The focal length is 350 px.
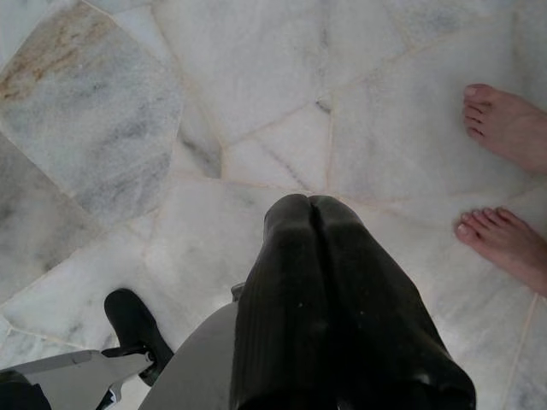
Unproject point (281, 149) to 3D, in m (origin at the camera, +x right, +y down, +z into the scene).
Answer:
(0.012, -0.095, 0.619)

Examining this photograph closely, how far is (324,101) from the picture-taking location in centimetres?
61.3

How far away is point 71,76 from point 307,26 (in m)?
0.452

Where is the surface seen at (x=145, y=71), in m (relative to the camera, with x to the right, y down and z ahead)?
(-0.240, -0.243, 0.639)

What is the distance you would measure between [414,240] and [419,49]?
0.334m

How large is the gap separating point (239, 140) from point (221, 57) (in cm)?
15.6

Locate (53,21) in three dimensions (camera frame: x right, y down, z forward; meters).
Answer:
(-0.423, -0.345, 0.655)

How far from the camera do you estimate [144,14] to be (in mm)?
640

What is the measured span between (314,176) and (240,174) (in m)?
0.132

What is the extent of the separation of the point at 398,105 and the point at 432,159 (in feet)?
0.363

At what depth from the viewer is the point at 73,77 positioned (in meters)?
0.650

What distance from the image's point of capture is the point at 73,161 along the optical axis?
0.648 meters

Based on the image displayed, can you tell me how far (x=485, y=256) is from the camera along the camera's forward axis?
58.3cm

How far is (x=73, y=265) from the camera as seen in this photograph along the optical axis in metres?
0.644

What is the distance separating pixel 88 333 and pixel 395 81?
2.368 ft

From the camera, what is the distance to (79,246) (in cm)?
64.4

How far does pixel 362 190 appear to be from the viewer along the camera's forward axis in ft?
1.992

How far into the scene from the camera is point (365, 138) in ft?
1.990
